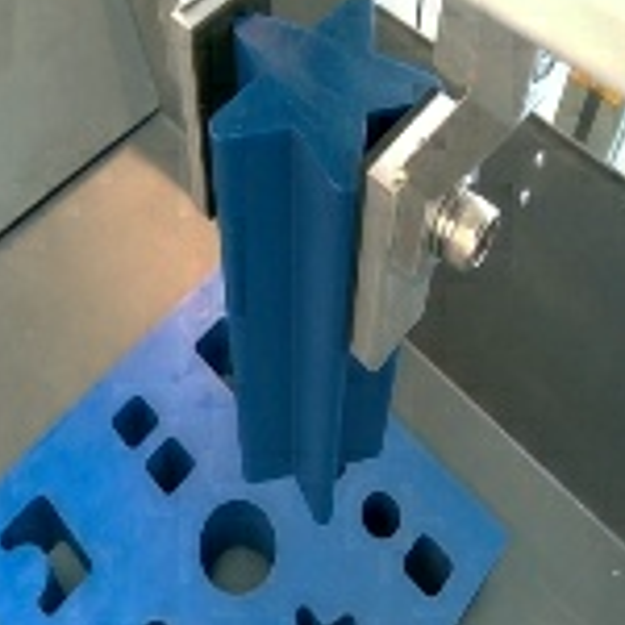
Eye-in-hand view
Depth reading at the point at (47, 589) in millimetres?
around 336mm
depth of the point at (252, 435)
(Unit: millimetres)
around 164mm
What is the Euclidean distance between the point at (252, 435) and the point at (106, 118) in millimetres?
around 461mm
